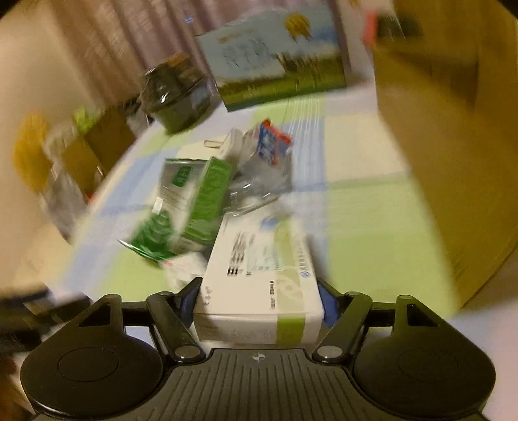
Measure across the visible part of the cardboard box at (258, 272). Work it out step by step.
Actual span ~ 6.0 cm
Endpoints: (206, 272), (314, 274)
Span in pixels = sqrt((314 - 206)**2 + (274 - 272)**2) = 108 px
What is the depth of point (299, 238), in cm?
15.2
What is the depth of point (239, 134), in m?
0.317
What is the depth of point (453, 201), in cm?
14.2
